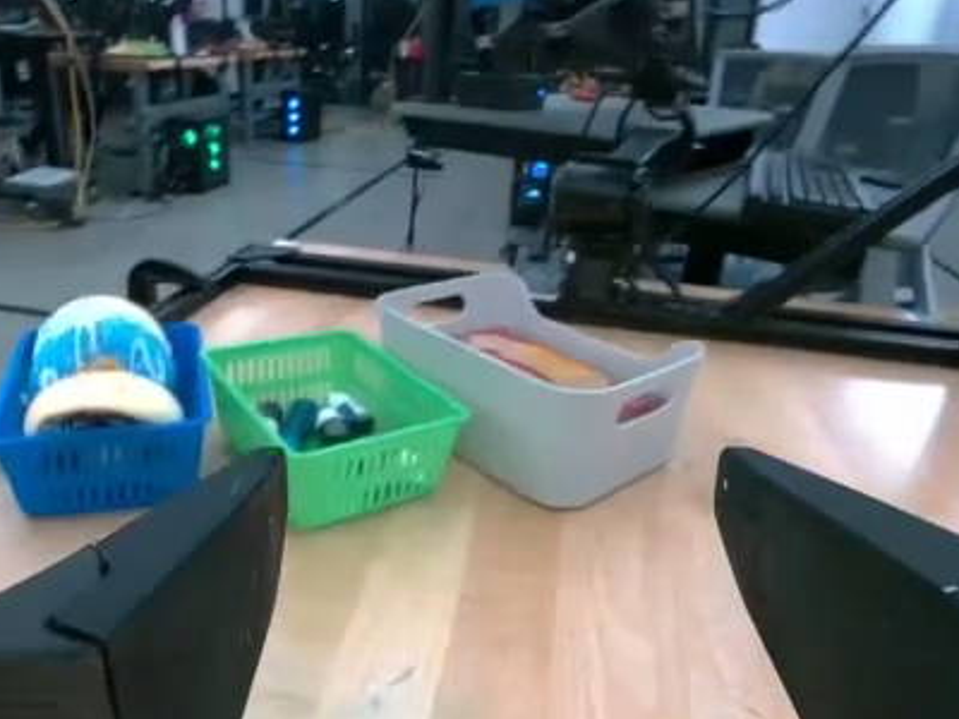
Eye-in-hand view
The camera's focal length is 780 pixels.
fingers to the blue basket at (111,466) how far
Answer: 14.0 inches
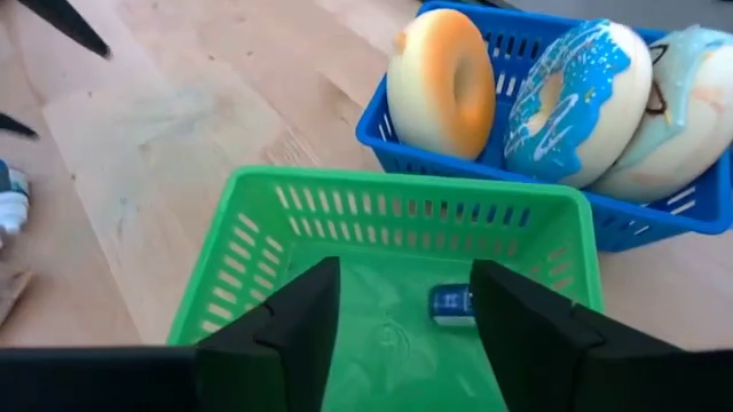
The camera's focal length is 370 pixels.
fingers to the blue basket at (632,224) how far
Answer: 4.3 inches
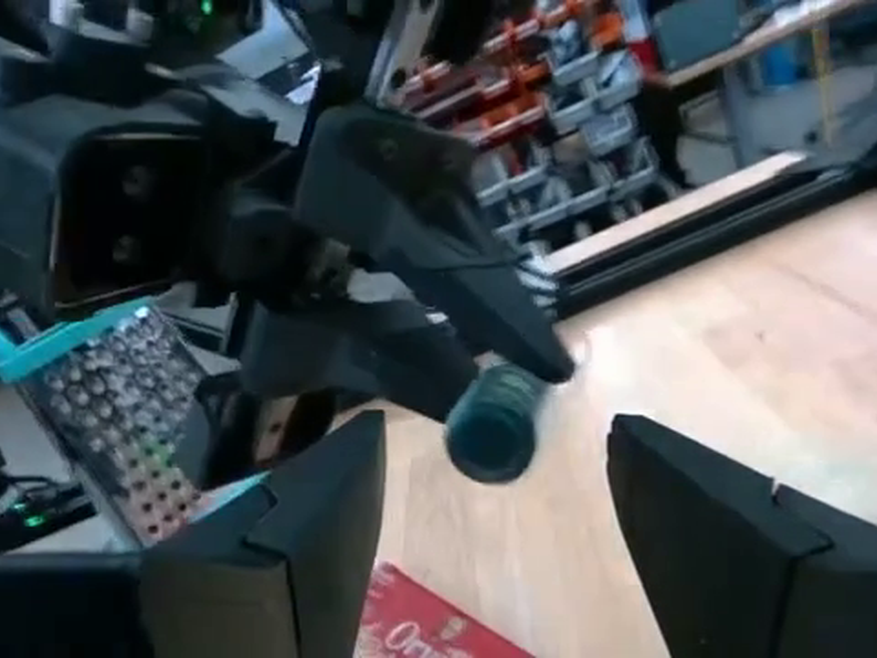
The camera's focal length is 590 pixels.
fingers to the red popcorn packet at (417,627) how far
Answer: 8.9 inches
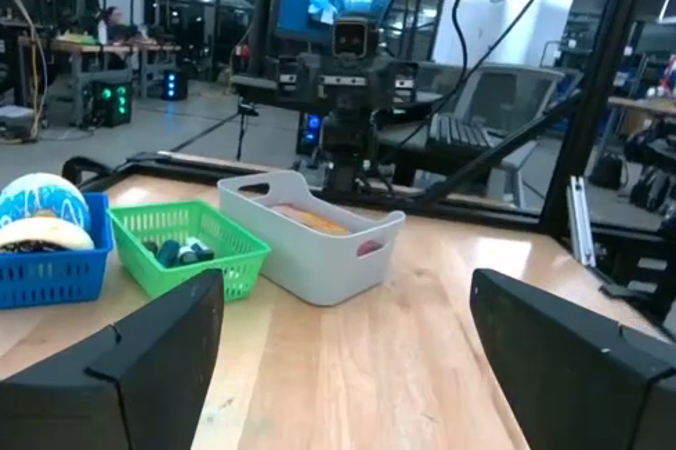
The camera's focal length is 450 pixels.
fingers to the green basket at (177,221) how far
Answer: 17.4 inches
